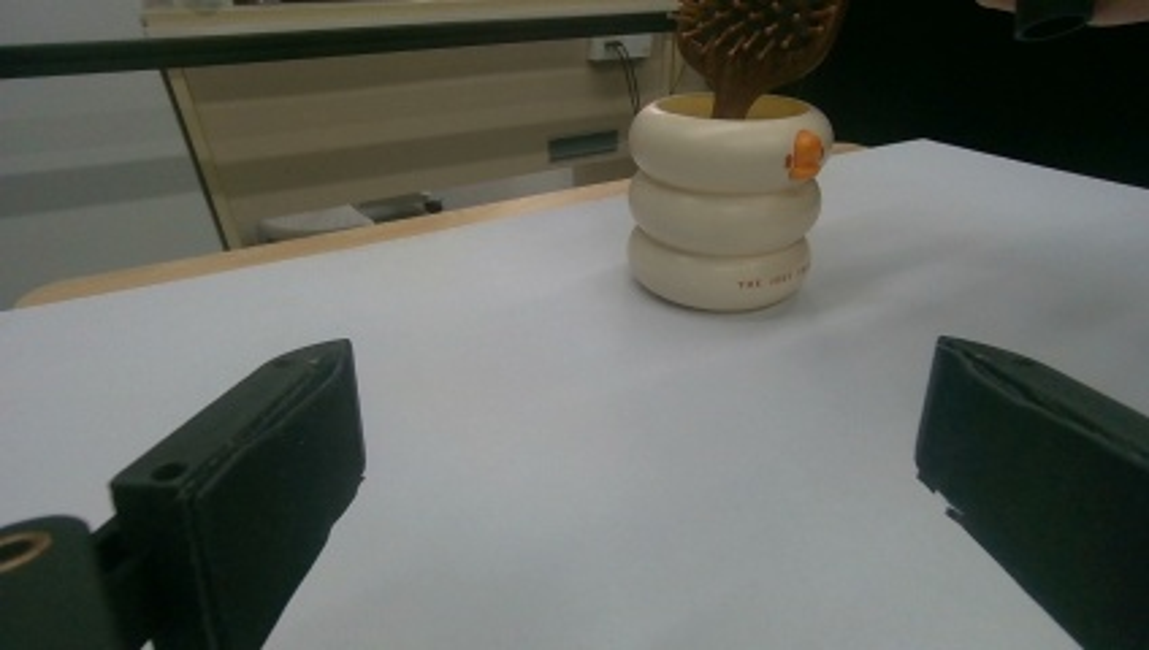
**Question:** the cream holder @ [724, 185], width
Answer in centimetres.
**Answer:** 9.4 centimetres.

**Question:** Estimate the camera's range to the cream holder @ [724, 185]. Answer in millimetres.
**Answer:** 274 millimetres.

